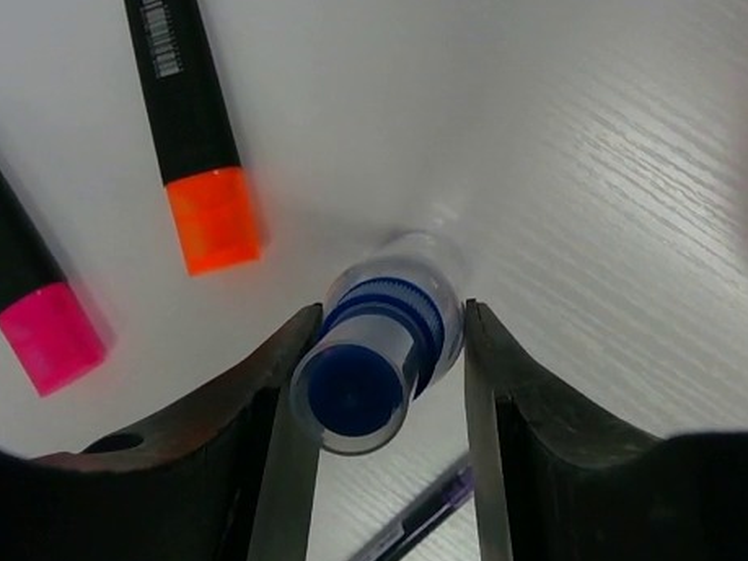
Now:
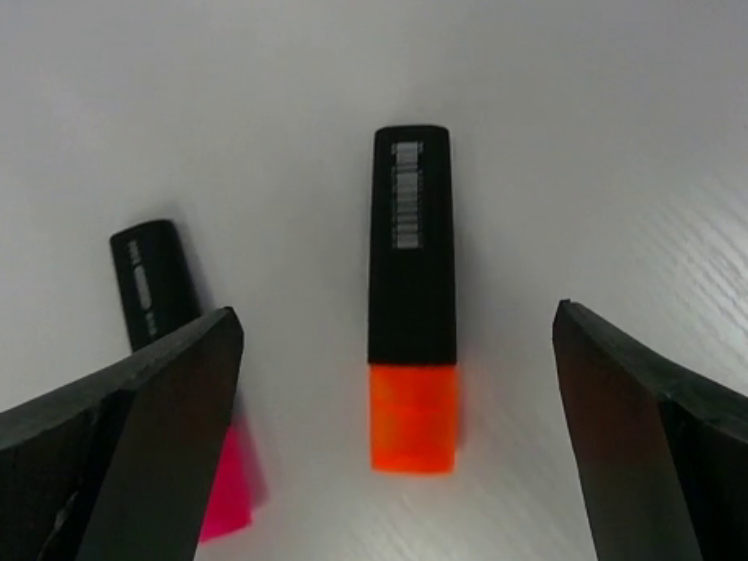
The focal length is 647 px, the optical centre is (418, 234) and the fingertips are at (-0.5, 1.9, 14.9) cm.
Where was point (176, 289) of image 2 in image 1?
out of view
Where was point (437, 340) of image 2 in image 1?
[216, 147]
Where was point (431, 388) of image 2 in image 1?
[221, 190]
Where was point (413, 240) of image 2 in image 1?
[173, 67]
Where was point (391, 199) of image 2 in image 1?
[147, 36]
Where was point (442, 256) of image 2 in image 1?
[202, 74]
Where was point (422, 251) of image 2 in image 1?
[184, 74]
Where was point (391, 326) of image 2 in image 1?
[175, 147]
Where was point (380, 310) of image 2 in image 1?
[162, 136]
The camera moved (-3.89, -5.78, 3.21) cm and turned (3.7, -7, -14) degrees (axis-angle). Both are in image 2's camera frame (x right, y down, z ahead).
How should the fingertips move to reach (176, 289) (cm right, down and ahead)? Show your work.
Match in image 1: out of view, so can't triangulate
Estimated depth ≈ 20.9 cm
Right of the camera = (x − centre x) × depth / focal length = (176 − 418) × 20.9 / 647 = -7.8 cm
Down from the camera = (y − centre y) × depth / focal length = (289 − 234) × 20.9 / 647 = 1.8 cm
Offset = (right, down, depth) − fingertips = (-7.8, 1.8, 20.9) − (-0.5, 1.9, 14.9) = (-7.3, -0.1, 6.0) cm
Between the fingers? no
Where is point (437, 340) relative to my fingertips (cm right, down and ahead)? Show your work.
Match in image 1: (216, 147)
Lens distortion: small
Corrected for the turn = (216, 147) rotated by (-3.7, 7, 14) degrees = (321, 156)
Parallax in y = 156 − 340 = -184 px
Pixels from centre = 156 − 234 = -78 px
Depth = (focal length × move down − pixels from centre × move ahead) / parallax = (647 × (-5.78) − (-78) × 3.21) / (-184) = (-3739.66 − (-250.38)) / (-184) = -3489.28 / (-184) = 19.0 cm
Right of the camera = (x − centre x) × depth / focal length = (437 − 418) × 19.0 / 647 = 0.6 cm
Down from the camera = (y − centre y) × depth / focal length = (340 − 234) × 19.0 / 647 = 3.1 cm
Offset = (right, down, depth) − fingertips = (0.6, 3.1, 19.0) − (-0.5, 1.9, 14.9) = (1.1, 1.2, 4.1) cm
Between the fingers? no
